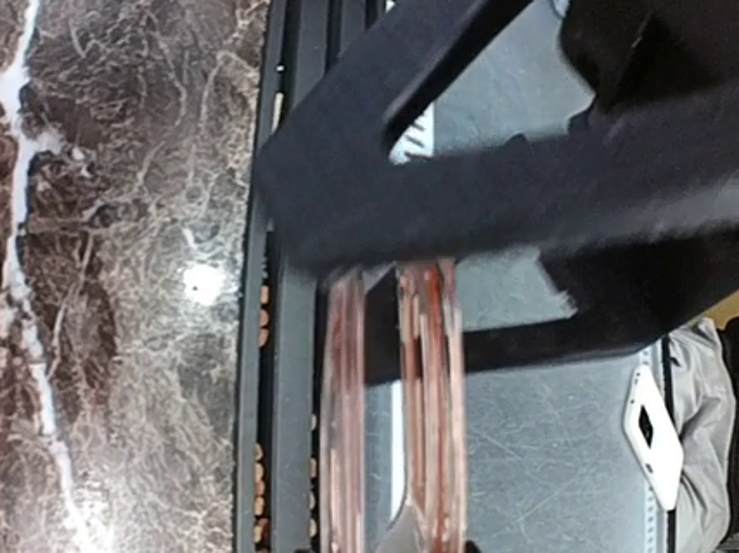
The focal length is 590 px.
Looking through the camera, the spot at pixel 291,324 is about 26 centimetres away.
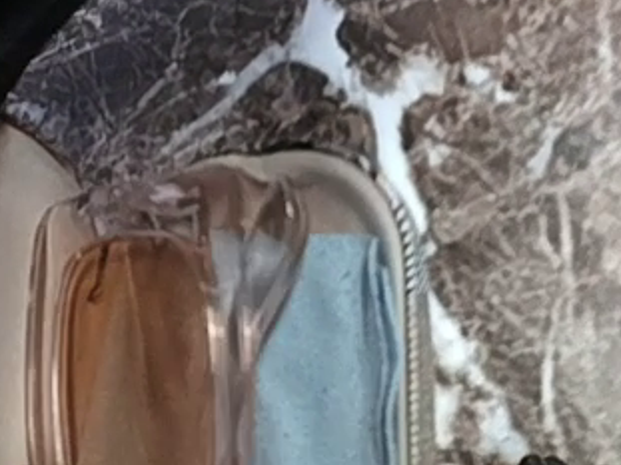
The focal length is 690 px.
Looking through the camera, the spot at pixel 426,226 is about 13 centimetres away.
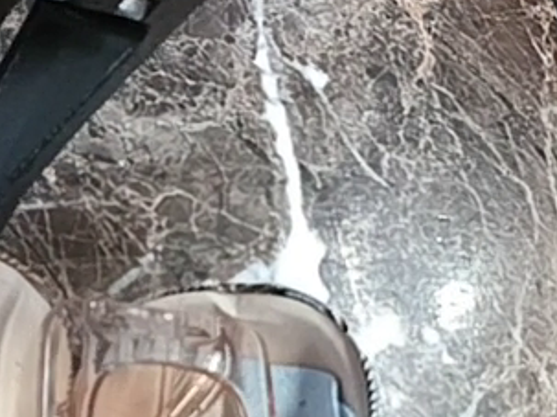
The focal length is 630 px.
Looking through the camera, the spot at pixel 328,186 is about 17 centimetres away.
